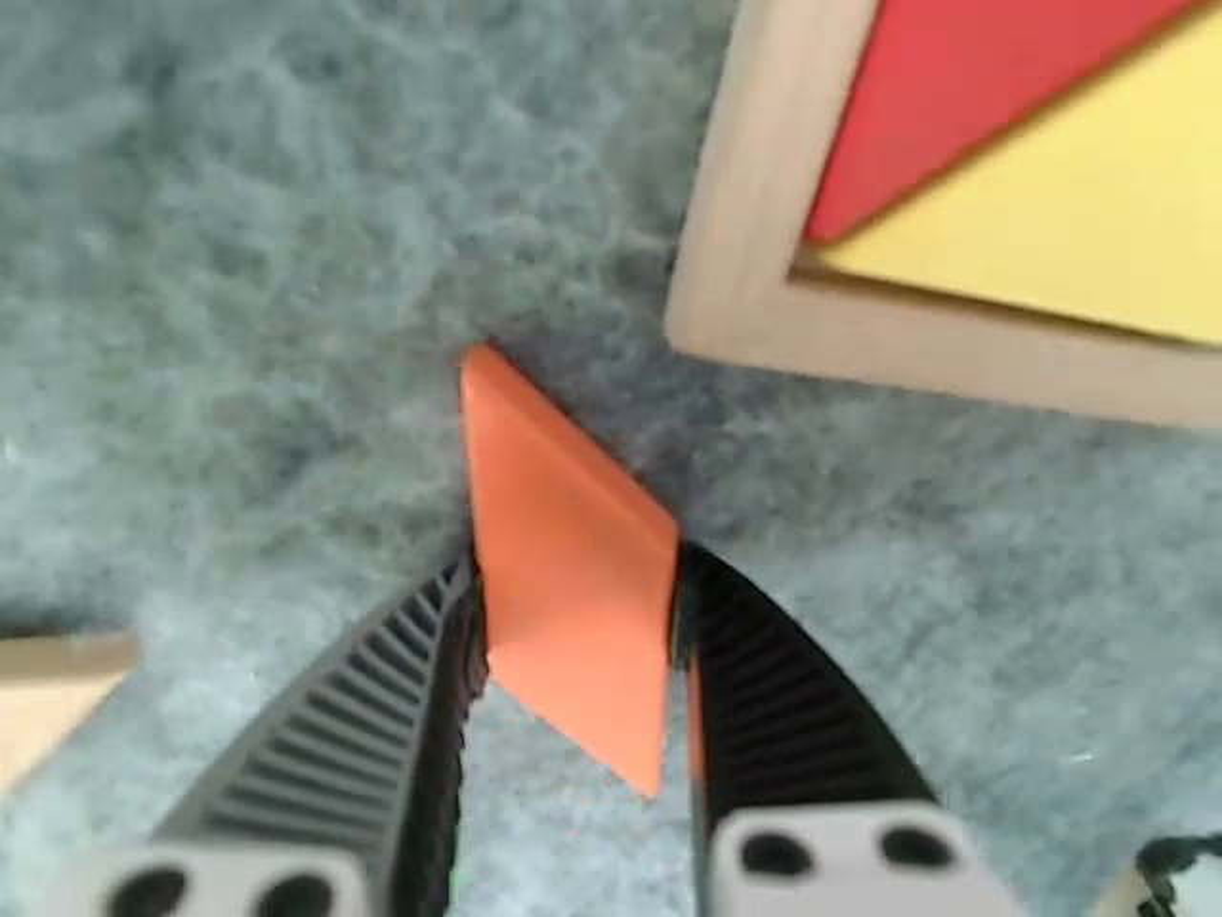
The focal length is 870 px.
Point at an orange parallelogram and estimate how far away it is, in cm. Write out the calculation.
Position in the image: (569, 554)
Opposite edges: (484, 578), (676, 560)
Size in pixels = √((676 − 484)² + (578 − 560)²) = 193 px
Real size ≈ 2.4 cm
Depth = focal length × real size / size in pixels = 870 × 2.4 / 193 = 10.8 cm
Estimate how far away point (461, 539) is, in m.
0.107
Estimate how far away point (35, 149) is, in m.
0.077
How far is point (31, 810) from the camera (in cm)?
12.1
